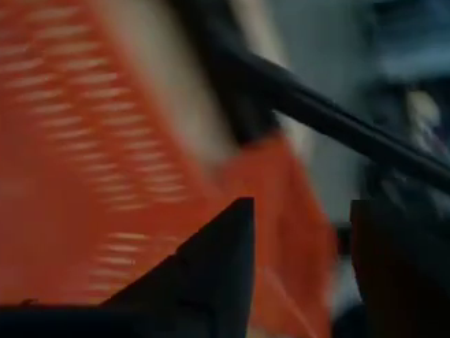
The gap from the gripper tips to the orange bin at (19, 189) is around 13 centimeters.
